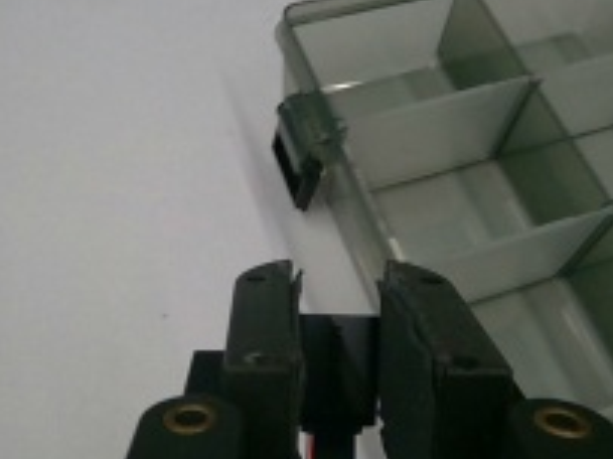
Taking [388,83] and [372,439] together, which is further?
[388,83]

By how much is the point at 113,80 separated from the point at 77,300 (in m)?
0.092

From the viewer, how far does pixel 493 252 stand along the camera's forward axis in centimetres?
17.6

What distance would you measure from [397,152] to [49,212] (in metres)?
0.117

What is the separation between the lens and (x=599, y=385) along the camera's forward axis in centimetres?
19.8

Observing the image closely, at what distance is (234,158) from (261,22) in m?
0.068

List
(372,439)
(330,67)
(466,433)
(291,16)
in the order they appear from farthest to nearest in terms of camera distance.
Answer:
1. (330,67)
2. (291,16)
3. (372,439)
4. (466,433)

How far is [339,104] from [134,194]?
80 millimetres

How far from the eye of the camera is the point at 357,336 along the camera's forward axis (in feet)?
0.271

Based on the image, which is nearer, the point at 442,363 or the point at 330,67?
the point at 442,363

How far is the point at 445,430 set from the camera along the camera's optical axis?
0.062 metres

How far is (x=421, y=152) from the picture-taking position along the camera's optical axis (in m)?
0.215

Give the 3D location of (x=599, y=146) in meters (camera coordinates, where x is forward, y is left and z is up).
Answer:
(0.243, -0.105, 0.030)

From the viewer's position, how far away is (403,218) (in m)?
0.223

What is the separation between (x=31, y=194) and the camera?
0.222 m

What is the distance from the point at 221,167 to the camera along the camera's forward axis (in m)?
0.232

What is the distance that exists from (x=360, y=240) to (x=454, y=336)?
0.400ft

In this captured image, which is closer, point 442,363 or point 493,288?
point 442,363

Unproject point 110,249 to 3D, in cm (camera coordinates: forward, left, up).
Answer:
(21.3, 6.5, -0.6)

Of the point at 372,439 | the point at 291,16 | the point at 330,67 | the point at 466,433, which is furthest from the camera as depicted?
the point at 330,67

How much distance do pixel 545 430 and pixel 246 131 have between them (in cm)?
19.4

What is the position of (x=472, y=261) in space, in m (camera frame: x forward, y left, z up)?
(0.176, -0.044, -0.009)

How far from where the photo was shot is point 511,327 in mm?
205
